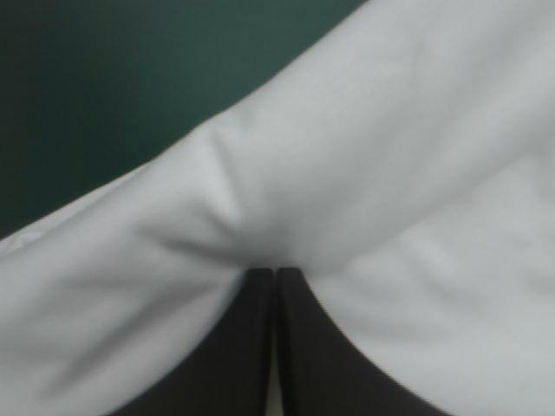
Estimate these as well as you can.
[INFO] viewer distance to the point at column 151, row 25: 5 in.
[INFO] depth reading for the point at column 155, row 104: 5 in.
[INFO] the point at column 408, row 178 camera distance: 5 in.
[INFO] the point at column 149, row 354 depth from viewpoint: 5 in.
